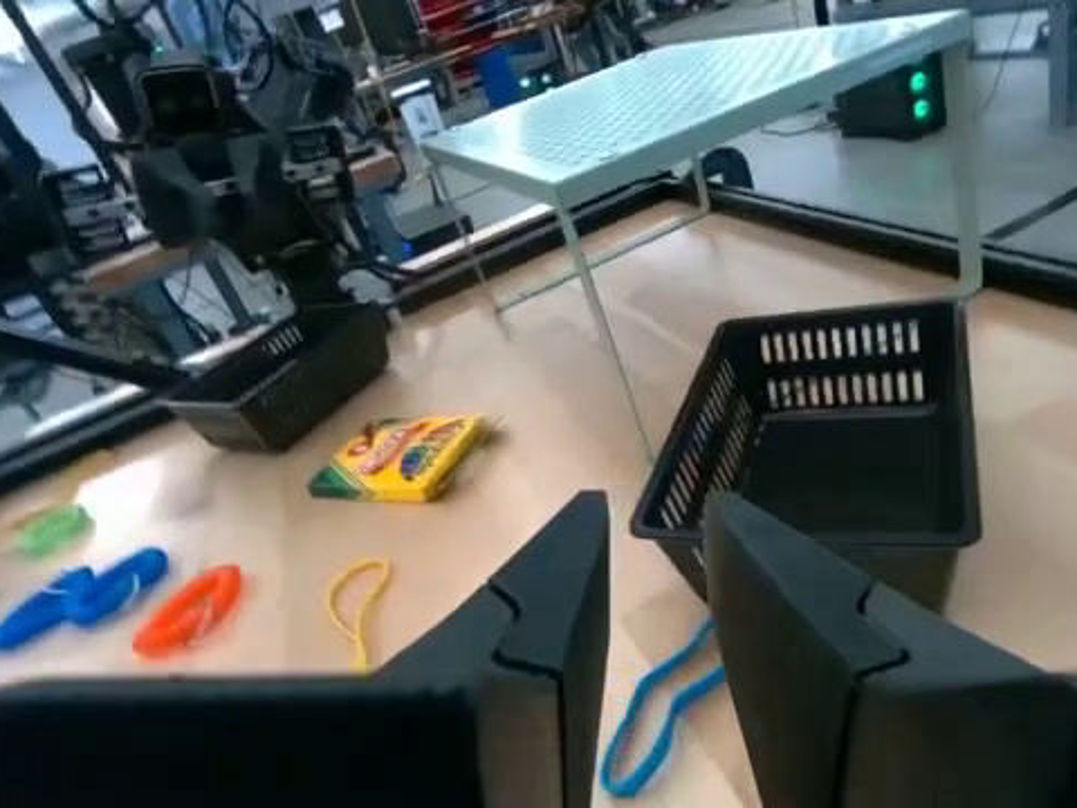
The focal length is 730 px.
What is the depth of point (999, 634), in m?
0.241
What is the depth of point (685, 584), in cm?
30.3
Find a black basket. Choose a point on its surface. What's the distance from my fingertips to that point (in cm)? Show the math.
Where the fingertips would meet: at (666, 525), depth ≈ 10.9 cm
Black basket: at (281, 382), depth ≈ 52.8 cm
Ahead = object depth - fingertip depth = 52.8 - 10.9 = 41.9 cm
Right of the fingertips ≈ -23.9 cm
Down from the fingertips ≈ -3.2 cm
Distance = √(ahead² + right² + down²) = √(41.9² + (-23.9)² + (-3.2)²) = 48.3 cm
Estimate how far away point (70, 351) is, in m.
0.624
